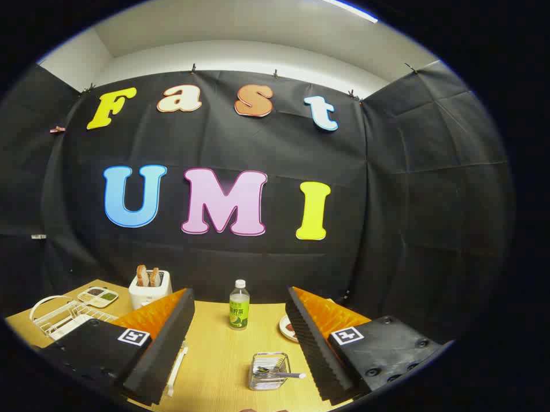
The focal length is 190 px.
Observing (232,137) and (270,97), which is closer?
(232,137)

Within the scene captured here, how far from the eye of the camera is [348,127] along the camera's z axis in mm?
982

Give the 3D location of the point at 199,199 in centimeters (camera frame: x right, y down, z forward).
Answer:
(-29.3, -3.1, 70.2)

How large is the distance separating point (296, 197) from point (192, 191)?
448 mm

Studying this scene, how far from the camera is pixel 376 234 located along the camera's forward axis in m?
0.885

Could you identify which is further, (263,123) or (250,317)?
(263,123)

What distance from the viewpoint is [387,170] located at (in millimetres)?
864

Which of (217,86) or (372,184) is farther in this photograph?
(372,184)

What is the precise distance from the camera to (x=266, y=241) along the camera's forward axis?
0.785 meters

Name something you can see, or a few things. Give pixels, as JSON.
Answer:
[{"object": "spoon", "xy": [286, 375]}]

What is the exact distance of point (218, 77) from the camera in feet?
2.561

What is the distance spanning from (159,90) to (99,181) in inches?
24.72

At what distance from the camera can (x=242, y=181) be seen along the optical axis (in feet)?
2.497

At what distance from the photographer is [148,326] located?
63 mm

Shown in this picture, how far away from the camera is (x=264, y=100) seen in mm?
849

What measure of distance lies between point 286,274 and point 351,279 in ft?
1.402

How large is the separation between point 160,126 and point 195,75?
437mm

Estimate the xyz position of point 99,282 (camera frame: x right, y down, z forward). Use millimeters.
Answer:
(-784, 404, 507)
